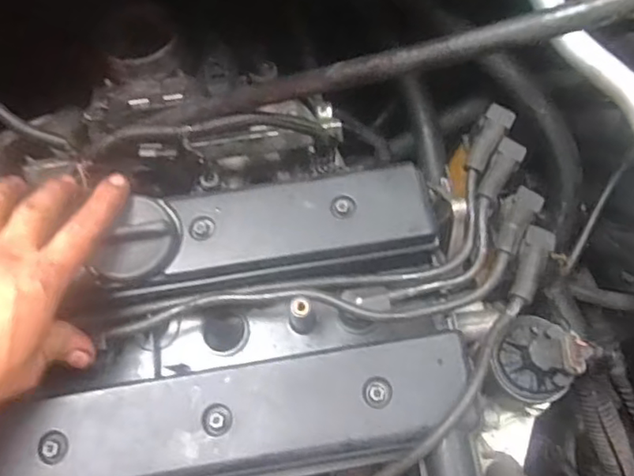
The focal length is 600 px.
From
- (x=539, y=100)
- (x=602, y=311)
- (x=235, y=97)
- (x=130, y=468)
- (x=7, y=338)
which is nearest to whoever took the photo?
(x=7, y=338)

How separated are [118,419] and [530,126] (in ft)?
1.274

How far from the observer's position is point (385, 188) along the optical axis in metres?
0.392

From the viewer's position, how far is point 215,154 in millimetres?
464

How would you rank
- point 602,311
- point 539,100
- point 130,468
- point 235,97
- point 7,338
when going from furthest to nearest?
point 602,311
point 539,100
point 235,97
point 130,468
point 7,338

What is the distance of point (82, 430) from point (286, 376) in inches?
4.69

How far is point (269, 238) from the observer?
386mm

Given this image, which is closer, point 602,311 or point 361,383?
point 361,383

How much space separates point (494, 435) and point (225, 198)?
281mm

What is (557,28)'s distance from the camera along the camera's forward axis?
28.2 centimetres

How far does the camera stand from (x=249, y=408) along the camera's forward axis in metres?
0.356

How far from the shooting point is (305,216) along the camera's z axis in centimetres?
39.0

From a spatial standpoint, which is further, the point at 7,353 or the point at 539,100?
the point at 539,100

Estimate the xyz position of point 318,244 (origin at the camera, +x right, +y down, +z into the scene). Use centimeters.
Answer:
(0.1, 0.3, 38.5)

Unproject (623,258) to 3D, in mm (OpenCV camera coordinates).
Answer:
(261, 17, 511)

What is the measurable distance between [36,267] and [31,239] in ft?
0.093

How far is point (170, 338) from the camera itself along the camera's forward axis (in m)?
0.414

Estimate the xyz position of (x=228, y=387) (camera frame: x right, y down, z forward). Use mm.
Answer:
(-51, 86, 357)

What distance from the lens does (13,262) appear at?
0.323m

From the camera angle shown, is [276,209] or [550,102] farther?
[550,102]

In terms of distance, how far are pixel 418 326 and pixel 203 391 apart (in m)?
0.149

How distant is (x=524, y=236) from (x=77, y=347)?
0.296 meters

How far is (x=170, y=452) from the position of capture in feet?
1.140
